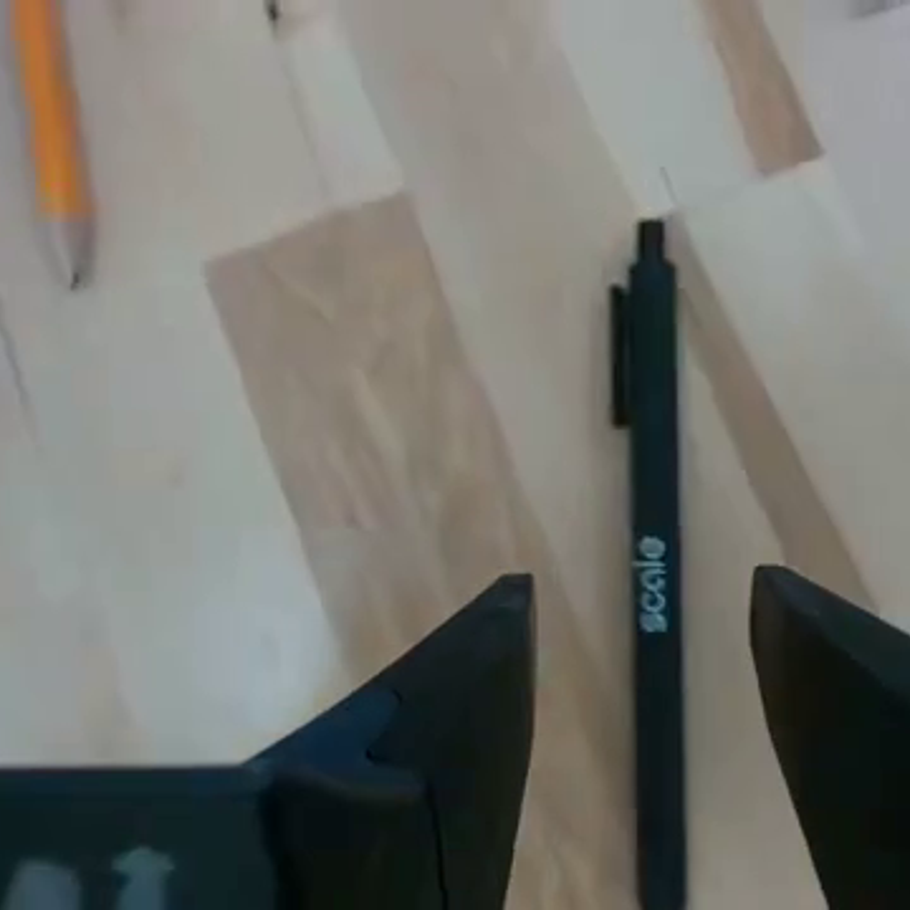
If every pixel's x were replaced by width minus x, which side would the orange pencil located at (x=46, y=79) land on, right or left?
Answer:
right
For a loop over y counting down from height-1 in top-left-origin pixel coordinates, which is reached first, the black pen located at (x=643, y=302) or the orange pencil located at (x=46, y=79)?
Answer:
the black pen
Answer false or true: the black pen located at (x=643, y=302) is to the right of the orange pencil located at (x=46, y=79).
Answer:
true
